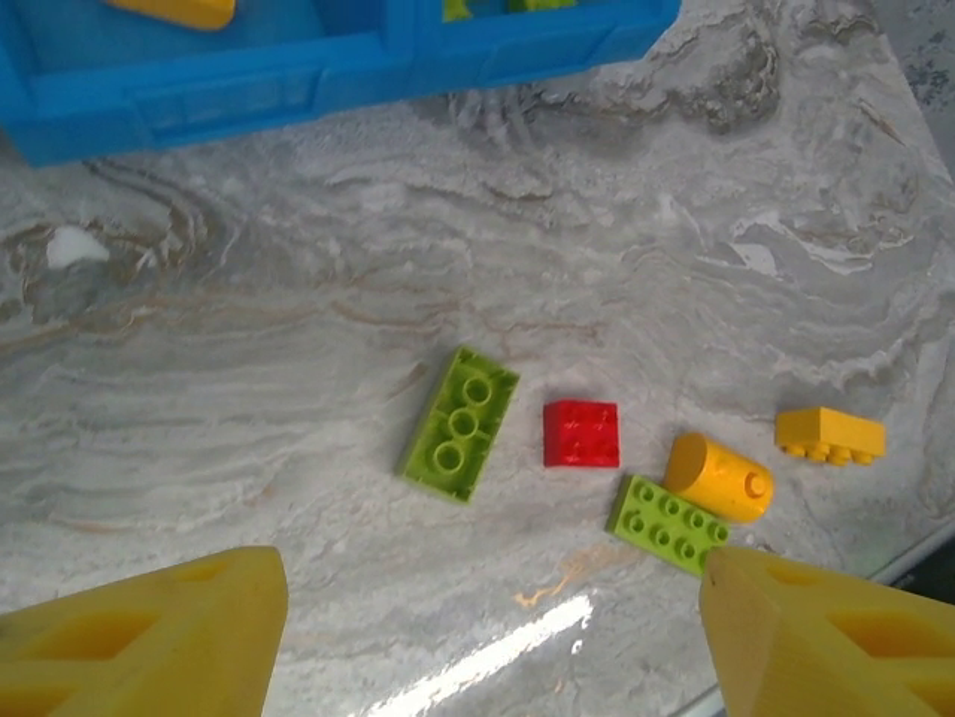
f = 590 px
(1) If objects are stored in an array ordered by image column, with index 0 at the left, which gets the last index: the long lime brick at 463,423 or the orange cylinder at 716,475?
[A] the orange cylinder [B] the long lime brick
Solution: A
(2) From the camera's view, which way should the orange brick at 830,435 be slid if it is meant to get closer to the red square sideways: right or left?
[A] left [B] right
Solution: A
